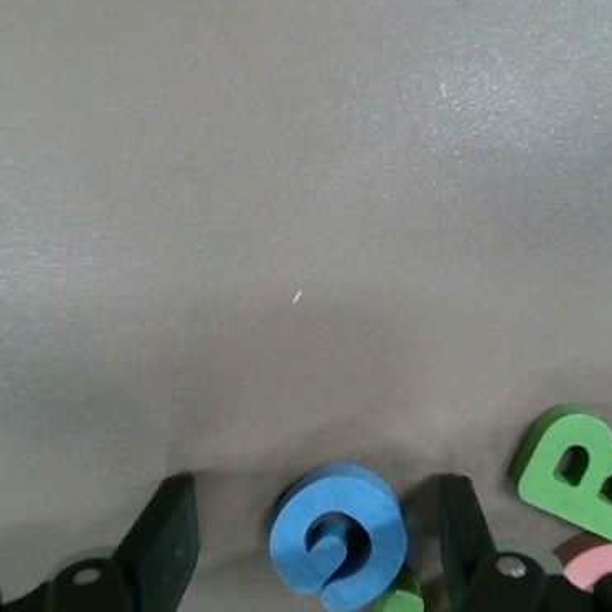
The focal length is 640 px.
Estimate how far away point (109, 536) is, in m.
0.155
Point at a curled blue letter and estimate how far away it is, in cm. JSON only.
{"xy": [342, 535], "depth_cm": 15.3}
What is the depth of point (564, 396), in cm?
15.5
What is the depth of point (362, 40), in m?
0.148
